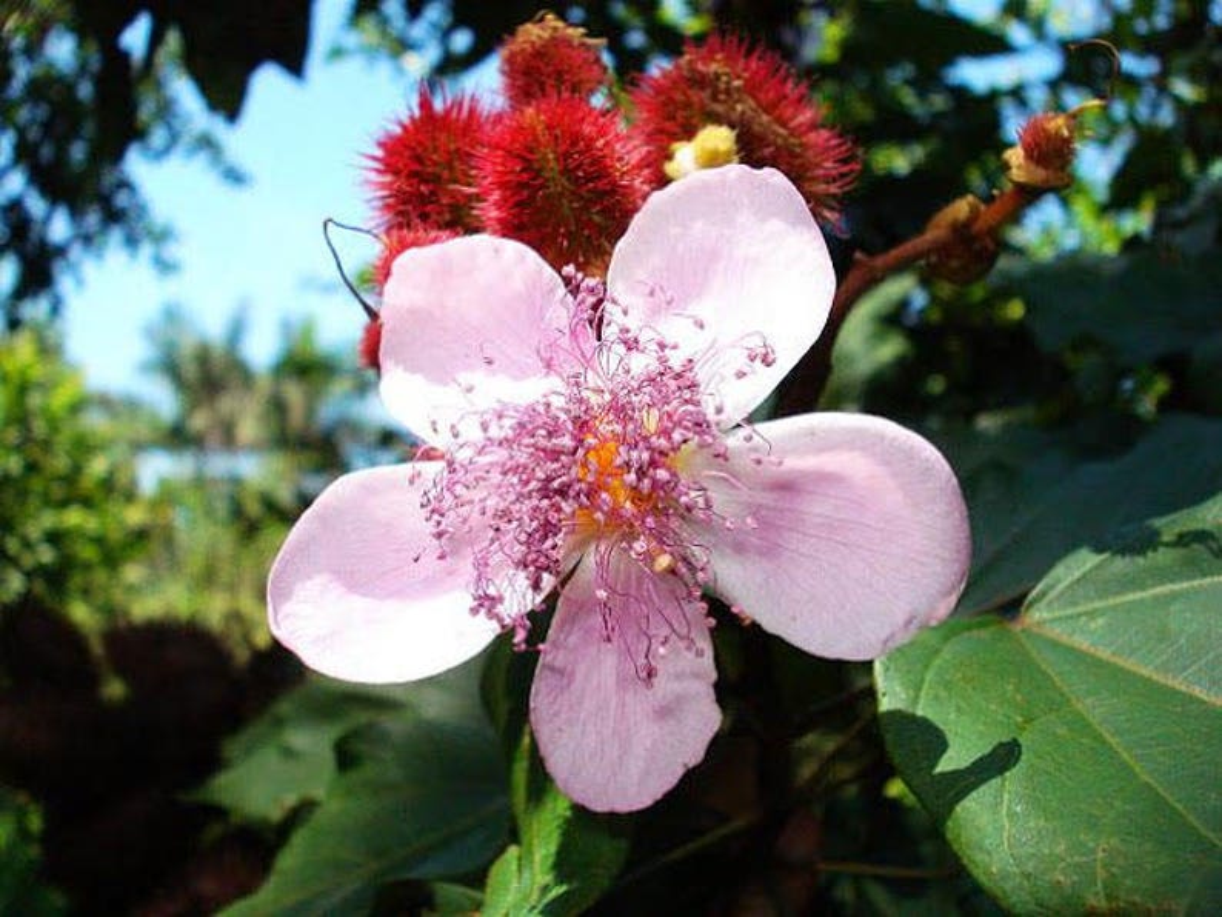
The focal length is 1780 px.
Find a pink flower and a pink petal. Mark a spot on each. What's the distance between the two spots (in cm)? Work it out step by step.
Pink flower: at (619, 486), depth ≈ 13.7 cm
Pink petal: at (836, 531), depth ≈ 13.2 cm
Difference in the image plane ≈ 1.6 cm
Depth difference = 13.7 - 13.2 = 0.5 cm
Straight-line distance = √(difference in the image plane² + depth difference²) = √(1.6² + 0.5²) = 1.7 cm
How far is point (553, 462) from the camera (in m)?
0.137
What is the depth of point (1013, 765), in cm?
12.7
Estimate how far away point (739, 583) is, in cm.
13.4
